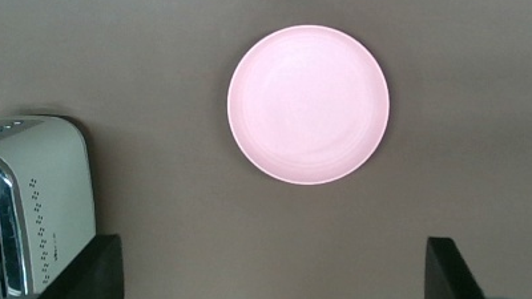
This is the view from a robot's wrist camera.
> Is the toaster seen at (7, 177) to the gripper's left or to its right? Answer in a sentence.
From the hand's current position, the toaster seen at (7, 177) is to the left.
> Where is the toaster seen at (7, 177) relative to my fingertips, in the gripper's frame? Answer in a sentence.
In the end effector's own frame, reaching the toaster seen at (7, 177) takes a move of 28.2 centimetres left, 6.9 centimetres down and 33.1 centimetres forward.
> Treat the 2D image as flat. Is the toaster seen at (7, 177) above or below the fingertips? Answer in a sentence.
The toaster seen at (7, 177) appears above the fingertips in the 2D image.
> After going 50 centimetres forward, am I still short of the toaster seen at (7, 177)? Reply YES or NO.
NO.
